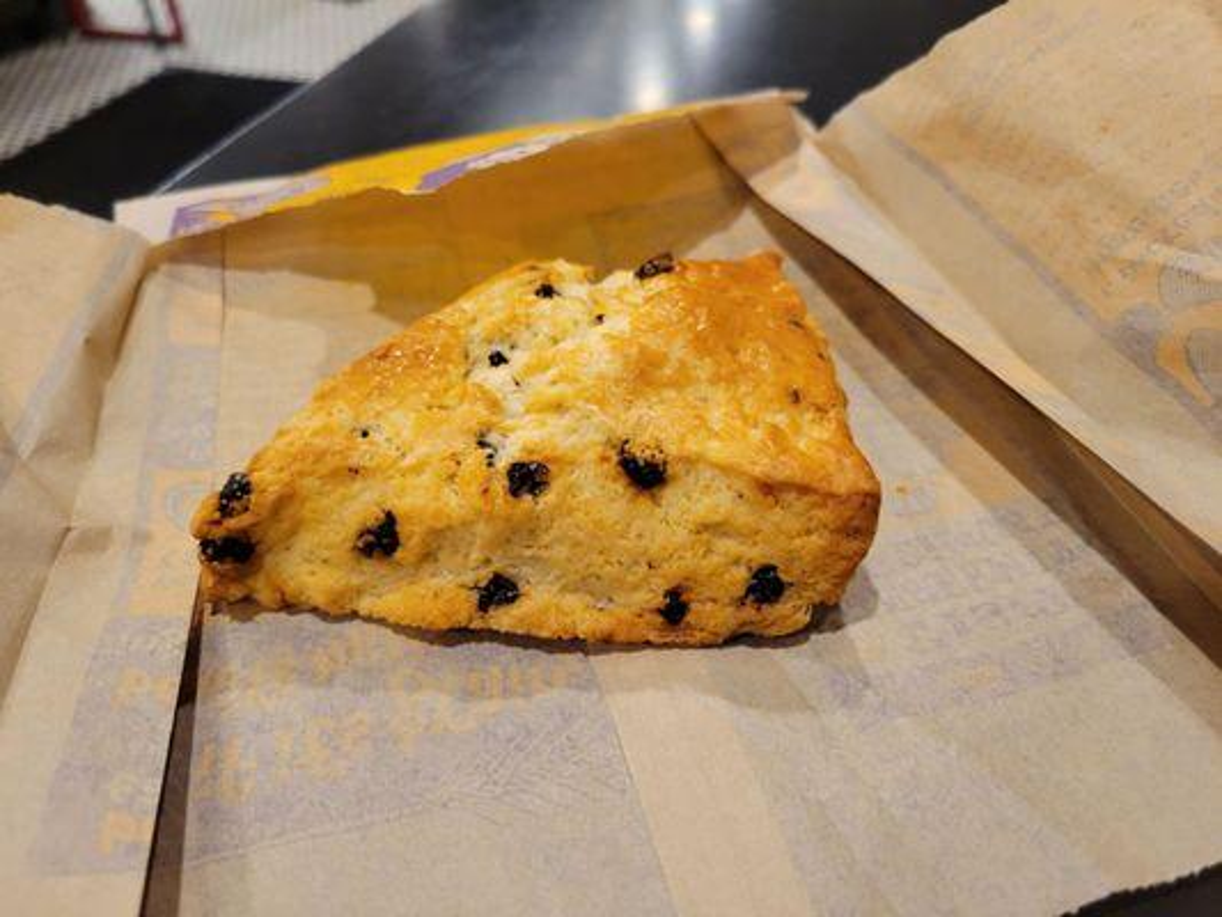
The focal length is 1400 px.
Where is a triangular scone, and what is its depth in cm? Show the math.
Location: (565, 466)
Opposite edges: (198, 512), (849, 434)
Size in pixels = √((849 − 198)² + (512 − 434)²) = 656 px
True size ≈ 11.5 cm
Depth = focal length × true size / size in pixels = 1400 × 11.5 / 656 = 24.5 cm
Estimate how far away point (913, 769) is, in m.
0.227
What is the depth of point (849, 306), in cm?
31.3
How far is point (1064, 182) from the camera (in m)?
0.286
